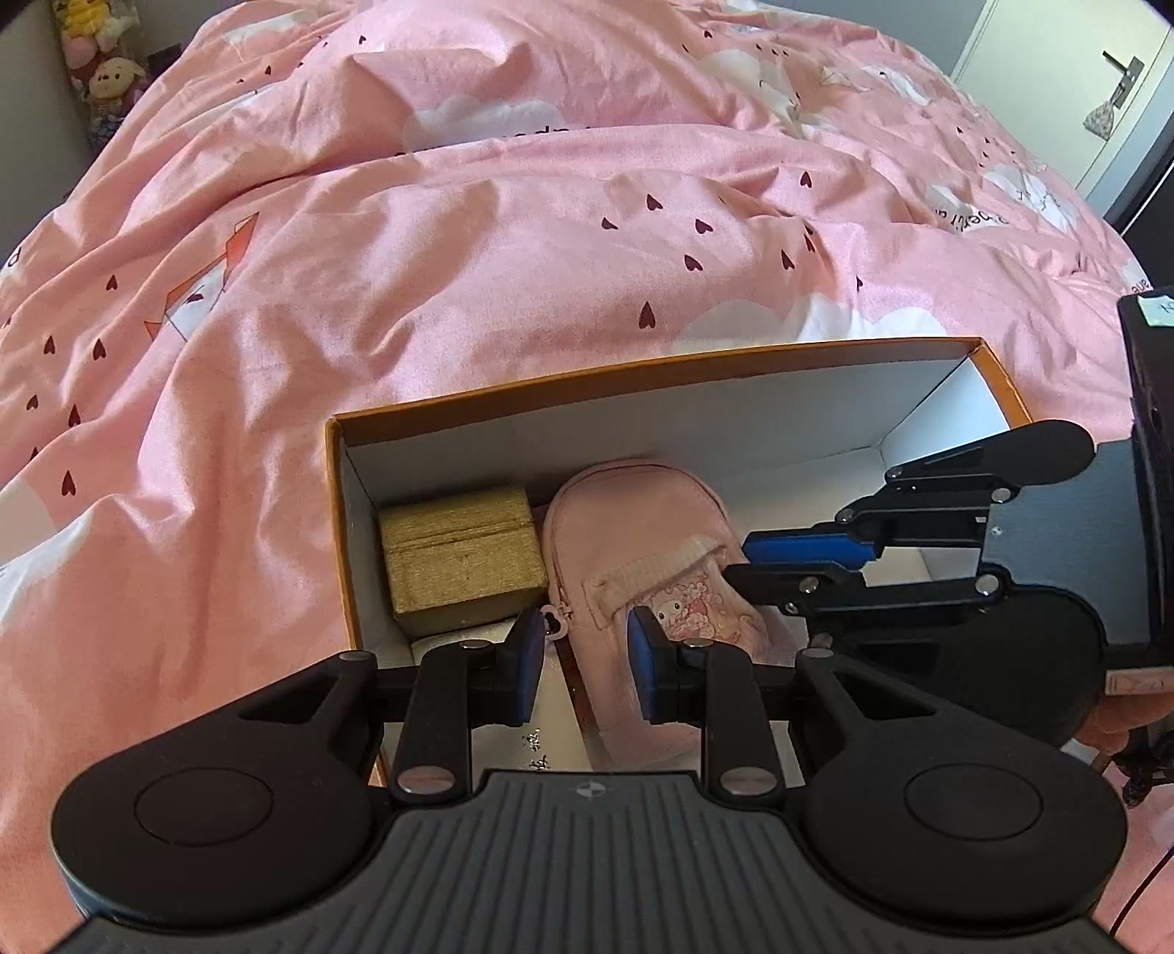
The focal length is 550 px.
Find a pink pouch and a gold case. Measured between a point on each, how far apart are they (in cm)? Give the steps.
Pink pouch: at (646, 529), depth ≈ 21.3 cm
Gold case: at (461, 553), depth ≈ 19.4 cm
Offset in the image plane ≈ 6.9 cm
Depth offset = 21.3 - 19.4 = 1.9 cm
Straight-line distance = √(offset in the image plane² + depth offset²) = √(6.9² + 1.9²) = 7.2 cm
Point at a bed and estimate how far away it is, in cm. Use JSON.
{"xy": [513, 243], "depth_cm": 30.0}
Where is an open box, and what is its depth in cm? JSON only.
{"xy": [663, 368], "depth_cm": 17.5}
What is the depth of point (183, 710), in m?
0.180
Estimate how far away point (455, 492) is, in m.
0.207
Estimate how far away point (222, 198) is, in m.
0.302
